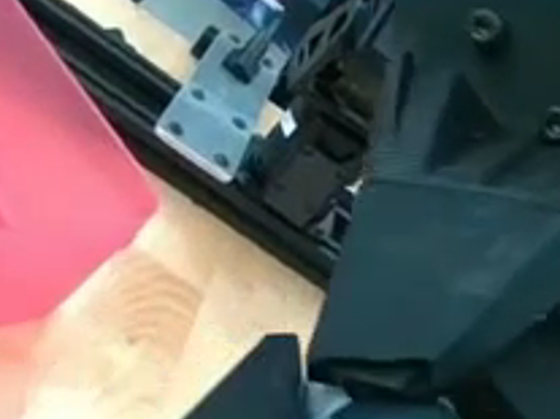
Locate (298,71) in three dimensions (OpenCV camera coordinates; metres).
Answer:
(0.010, -0.073, 0.468)

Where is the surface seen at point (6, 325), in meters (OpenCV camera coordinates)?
(-0.104, 0.044, 0.334)

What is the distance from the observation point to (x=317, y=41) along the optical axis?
1.531 ft

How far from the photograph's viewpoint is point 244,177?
0.48m

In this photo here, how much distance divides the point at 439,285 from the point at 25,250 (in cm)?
21.7

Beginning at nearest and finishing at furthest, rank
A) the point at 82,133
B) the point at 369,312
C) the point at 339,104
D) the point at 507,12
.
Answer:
the point at 369,312 → the point at 507,12 → the point at 82,133 → the point at 339,104

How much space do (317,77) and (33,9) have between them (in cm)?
16.8

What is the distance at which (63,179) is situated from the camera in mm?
355

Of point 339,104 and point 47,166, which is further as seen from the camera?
point 339,104

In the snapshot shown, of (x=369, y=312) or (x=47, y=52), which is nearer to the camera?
(x=369, y=312)

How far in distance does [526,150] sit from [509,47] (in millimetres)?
19

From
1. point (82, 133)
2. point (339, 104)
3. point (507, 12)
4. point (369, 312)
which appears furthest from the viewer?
point (339, 104)

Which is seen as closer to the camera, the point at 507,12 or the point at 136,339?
the point at 507,12

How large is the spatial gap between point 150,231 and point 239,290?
2.12 inches

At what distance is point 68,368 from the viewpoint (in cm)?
33.9

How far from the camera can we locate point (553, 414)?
80 millimetres

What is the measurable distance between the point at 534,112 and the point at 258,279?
0.34 m

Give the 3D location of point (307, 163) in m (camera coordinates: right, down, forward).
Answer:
(0.014, -0.025, 0.468)

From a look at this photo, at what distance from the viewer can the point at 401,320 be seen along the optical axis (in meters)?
0.09

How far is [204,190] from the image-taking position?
47.8cm

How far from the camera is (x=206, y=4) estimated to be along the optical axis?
2.97 meters

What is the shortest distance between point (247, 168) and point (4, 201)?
156 mm

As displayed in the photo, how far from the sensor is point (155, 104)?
51.0 cm
